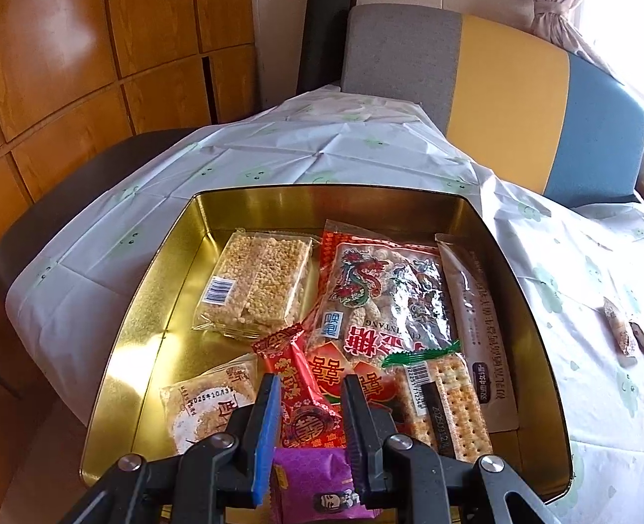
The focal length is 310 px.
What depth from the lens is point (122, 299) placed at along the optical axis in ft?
0.83

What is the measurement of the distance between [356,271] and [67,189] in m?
0.64

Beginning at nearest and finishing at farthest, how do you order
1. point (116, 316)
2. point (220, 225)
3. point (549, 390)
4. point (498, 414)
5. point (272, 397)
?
point (272, 397) → point (549, 390) → point (498, 414) → point (116, 316) → point (220, 225)

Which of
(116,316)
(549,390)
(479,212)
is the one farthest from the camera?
(479,212)

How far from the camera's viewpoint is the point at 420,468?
0.06 m

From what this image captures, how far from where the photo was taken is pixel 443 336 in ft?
0.68

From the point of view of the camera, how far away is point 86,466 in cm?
9.9

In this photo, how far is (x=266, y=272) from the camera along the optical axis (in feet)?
0.80

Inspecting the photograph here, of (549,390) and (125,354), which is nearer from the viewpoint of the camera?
(549,390)

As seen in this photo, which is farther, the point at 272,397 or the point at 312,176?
the point at 312,176

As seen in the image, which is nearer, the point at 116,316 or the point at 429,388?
the point at 429,388

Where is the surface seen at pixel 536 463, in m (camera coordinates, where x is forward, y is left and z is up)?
(0.125, -0.139, -0.119)

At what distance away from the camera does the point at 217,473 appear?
6.0 centimetres

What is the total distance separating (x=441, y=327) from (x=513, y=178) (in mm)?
896

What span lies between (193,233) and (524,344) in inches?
11.75

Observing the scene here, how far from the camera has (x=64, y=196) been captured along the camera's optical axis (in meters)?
0.45

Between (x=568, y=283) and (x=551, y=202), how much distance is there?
219 millimetres

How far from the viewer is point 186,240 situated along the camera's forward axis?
268 mm

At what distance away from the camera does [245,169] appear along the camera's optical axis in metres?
0.43

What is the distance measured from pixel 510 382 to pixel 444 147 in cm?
47.3

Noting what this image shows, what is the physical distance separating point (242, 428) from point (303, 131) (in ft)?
1.73

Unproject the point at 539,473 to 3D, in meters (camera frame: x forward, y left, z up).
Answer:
(0.119, -0.139, -0.123)

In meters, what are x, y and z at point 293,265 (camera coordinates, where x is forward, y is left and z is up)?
(0.249, 0.023, -0.003)
